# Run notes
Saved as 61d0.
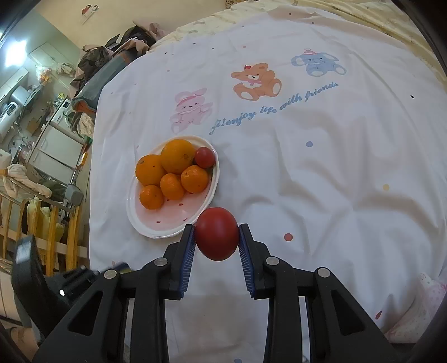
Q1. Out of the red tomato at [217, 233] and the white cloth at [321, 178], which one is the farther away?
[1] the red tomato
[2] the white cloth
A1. 2

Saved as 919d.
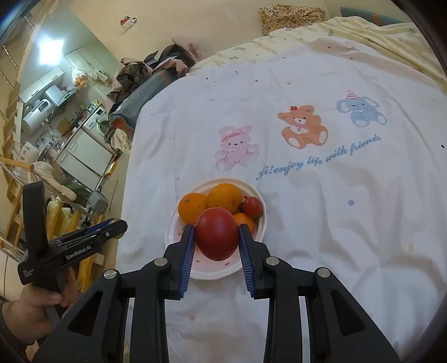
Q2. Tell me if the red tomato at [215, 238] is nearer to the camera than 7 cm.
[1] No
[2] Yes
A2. 1

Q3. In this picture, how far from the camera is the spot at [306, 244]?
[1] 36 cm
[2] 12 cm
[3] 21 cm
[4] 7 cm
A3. 3

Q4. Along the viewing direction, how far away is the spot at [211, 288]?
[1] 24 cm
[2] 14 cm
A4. 1

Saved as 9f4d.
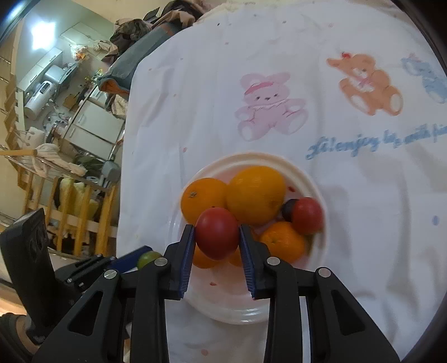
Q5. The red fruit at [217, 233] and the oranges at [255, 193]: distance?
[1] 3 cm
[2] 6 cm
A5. 2

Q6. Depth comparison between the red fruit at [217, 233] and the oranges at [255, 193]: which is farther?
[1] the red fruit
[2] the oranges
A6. 2

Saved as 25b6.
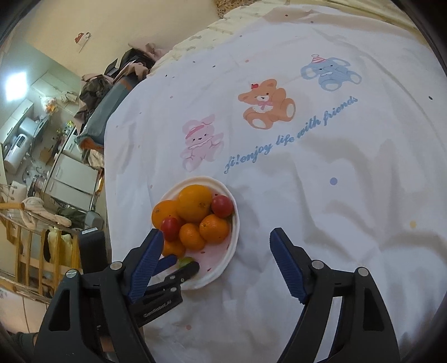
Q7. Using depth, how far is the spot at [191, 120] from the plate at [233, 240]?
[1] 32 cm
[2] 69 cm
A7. 1

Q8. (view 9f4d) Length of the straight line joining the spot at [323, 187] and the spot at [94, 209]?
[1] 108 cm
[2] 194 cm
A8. 2

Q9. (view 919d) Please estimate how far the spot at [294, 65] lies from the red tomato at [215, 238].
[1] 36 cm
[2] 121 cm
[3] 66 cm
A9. 3

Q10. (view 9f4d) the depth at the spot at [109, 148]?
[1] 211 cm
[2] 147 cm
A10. 1

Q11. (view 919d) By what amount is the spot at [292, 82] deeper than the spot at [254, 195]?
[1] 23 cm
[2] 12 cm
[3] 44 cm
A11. 2

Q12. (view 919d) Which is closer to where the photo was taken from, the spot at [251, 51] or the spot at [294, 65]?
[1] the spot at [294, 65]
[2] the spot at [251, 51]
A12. 1

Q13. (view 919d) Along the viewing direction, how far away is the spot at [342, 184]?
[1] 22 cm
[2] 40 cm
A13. 1

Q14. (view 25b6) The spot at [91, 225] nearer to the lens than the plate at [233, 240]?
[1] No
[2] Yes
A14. 1

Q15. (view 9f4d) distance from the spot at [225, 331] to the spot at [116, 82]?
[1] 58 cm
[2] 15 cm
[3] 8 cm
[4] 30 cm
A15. 1

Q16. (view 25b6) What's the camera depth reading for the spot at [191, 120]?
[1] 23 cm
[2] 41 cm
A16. 2

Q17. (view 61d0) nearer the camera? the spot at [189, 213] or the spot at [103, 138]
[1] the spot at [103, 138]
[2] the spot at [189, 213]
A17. 2

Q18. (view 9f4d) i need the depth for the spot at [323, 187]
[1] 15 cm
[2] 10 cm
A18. 1

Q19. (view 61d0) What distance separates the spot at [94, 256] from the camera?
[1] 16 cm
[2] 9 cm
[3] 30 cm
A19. 3

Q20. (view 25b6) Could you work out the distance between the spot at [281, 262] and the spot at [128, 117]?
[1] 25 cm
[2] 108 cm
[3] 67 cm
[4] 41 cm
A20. 3

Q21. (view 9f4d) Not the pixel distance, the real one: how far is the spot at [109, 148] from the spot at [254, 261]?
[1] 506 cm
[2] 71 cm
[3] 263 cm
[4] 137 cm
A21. 3

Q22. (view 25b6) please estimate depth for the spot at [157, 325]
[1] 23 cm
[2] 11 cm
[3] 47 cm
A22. 1

